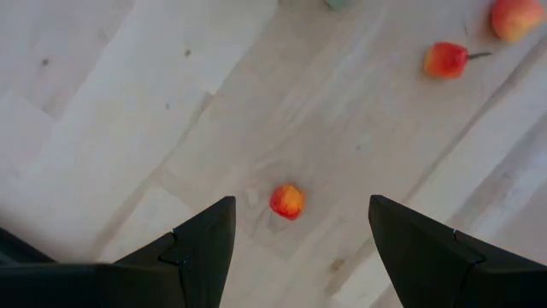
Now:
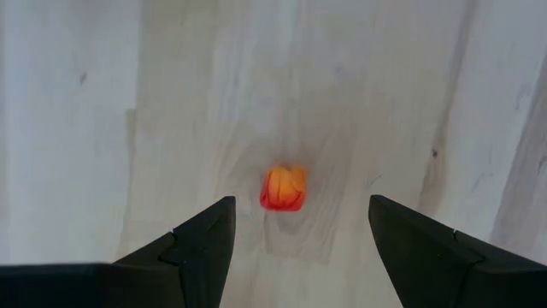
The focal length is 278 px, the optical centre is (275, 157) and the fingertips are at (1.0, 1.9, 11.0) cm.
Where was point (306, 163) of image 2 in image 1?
[308, 192]
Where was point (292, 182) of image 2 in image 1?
[298, 201]
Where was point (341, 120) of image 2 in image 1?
[343, 176]
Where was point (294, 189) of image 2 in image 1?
[297, 206]
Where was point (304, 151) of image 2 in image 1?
[311, 183]
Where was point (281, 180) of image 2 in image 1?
[293, 197]
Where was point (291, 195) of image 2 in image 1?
[294, 209]
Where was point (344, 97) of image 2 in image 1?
[352, 164]
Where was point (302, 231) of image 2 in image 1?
[282, 233]
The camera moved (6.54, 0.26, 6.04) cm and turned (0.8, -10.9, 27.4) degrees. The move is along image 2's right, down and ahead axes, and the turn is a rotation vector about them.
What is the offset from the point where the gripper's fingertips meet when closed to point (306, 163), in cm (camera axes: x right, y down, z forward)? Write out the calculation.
Match in image 1: (308, 192)
Lens distortion: small
Without the rotation = (308, 192) rotated by (-0.8, 10.9, -27.4) degrees = (376, 165)
Parallax in x = 376 - 306 = 70 px
Pixels from centre = 376 - 275 = 101 px
Depth = (focal length * move right - pixels from centre * move ahead) / parallax = (278 * 6.54 - 101 * 6.04) / 70 = (1818.12 - 610.04) / 70 = 1208.08 / 70 = 17.3 cm
Right of the camera = (x - centre x) * depth / focal length = (306 - 275) * 17.3 / 278 = 1.9 cm
Down from the camera = (y - centre y) * depth / focal length = (163 - 157) * 17.3 / 278 = 0.4 cm
Offset = (right, down, depth) - fingertips = (1.9, 0.4, 17.3) - (1.0, 1.9, 11.0) = (0.9, -1.5, 6.3) cm
Is that point where the fingertips would close? no
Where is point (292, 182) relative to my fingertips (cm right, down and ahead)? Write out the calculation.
Match in image 1: (298, 201)
Lens distortion: small
Without the rotation = (298, 201) rotated by (-0.8, 10.9, -27.4) degrees = (371, 178)
Parallax in x = 371 - 292 = 79 px
Pixels from centre = 371 - 275 = 96 px
Depth = (focal length * move right - pixels from centre * move ahead) / parallax = (278 * 6.54 - 96 * 6.04) / 79 = (1818.12 - 579.84) / 79 = 1238.28 / 79 = 15.7 cm
Right of the camera = (x - centre x) * depth / focal length = (292 - 275) * 15.7 / 278 = 1.0 cm
Down from the camera = (y - centre y) * depth / focal length = (182 - 157) * 15.7 / 278 = 1.4 cm
Offset = (right, down, depth) - fingertips = (1.0, 1.4, 15.7) - (1.0, 1.9, 11.0) = (0.0, -0.5, 4.7) cm
Is that point where the fingertips would close? no
